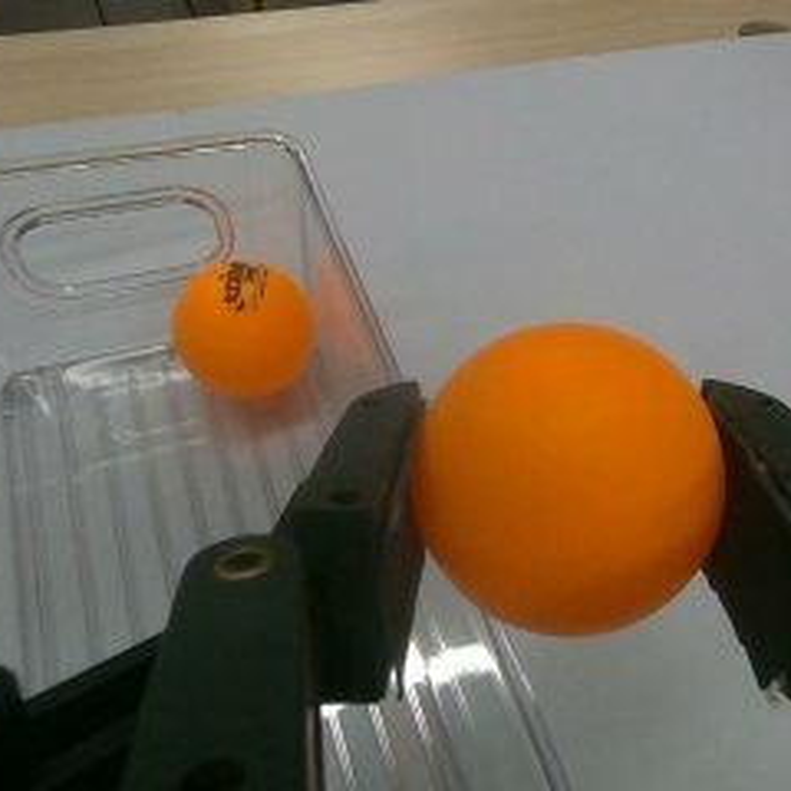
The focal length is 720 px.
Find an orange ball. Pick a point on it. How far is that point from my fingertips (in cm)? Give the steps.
Where the fingertips would meet: pixel (556, 436), depth ≈ 11.2 cm
Orange ball: pixel (242, 321), depth ≈ 19.3 cm
Forward = object depth − fingertip depth = 19.3 − 11.2 = 8.1 cm
Right of the fingertips ≈ -7.7 cm
Down from the fingertips ≈ -2.6 cm
Total distance = √(forward² + right² + down²) = √(8.1² + (-7.7)² + (-2.6)²) = 11.5 cm
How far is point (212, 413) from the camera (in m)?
0.218
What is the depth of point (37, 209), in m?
0.175
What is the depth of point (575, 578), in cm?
7.6
